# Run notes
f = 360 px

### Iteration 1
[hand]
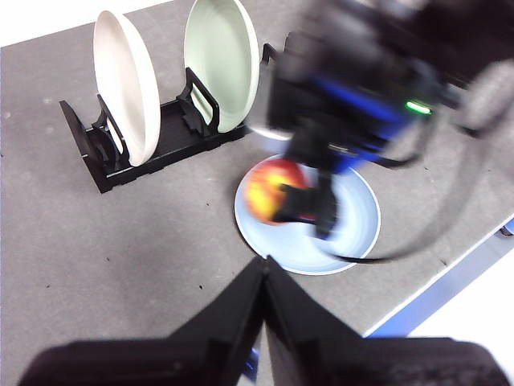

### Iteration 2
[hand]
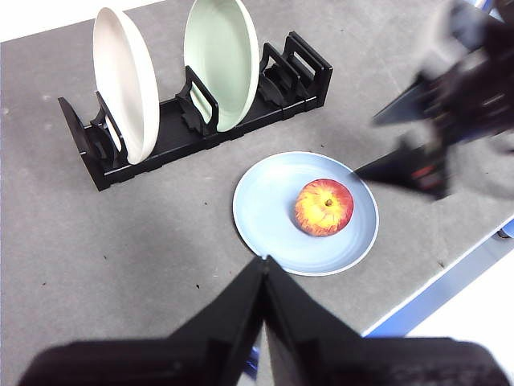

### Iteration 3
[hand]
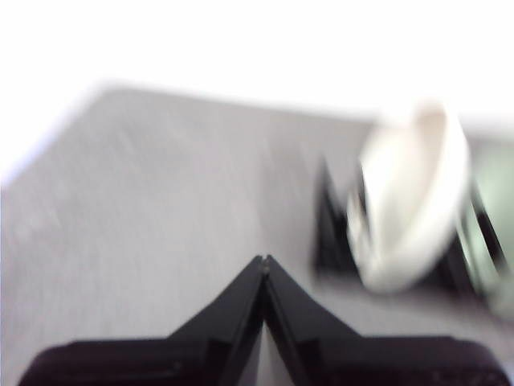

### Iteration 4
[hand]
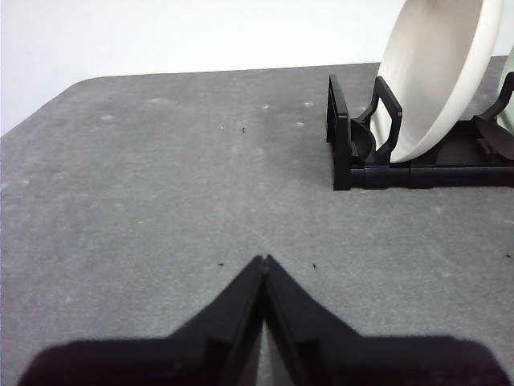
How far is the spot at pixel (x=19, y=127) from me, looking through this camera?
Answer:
Approximately 52.5 cm.
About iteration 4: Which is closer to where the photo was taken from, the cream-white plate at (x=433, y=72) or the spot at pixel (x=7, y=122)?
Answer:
The cream-white plate at (x=433, y=72), by the look of it.
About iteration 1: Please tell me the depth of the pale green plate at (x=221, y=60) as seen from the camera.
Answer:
The pale green plate at (x=221, y=60) sits about 55.6 cm away.
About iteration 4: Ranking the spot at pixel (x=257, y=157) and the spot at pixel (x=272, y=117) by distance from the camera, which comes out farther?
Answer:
The spot at pixel (x=272, y=117) is the farther one.
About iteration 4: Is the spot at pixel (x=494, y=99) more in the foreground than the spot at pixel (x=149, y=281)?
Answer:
No.
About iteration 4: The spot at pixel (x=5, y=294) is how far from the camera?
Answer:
That's 27.2 cm.
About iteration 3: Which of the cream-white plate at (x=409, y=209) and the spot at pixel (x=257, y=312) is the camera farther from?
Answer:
The cream-white plate at (x=409, y=209) is farther.
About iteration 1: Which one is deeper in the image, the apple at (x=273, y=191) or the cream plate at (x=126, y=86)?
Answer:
The more distant is the cream plate.
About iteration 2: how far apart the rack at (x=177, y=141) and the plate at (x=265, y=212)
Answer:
About 18.2 cm.
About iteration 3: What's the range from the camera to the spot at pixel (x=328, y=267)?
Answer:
Around 42.7 cm.
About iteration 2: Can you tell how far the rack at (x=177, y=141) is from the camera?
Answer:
The rack at (x=177, y=141) sits about 56.4 cm away.
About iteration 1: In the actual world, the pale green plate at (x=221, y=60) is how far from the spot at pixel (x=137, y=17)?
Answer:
32.4 cm or so.
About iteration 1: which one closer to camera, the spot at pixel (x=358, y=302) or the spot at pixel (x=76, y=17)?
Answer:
The spot at pixel (x=358, y=302) is closer.
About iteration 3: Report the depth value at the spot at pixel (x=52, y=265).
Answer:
About 43.1 cm.
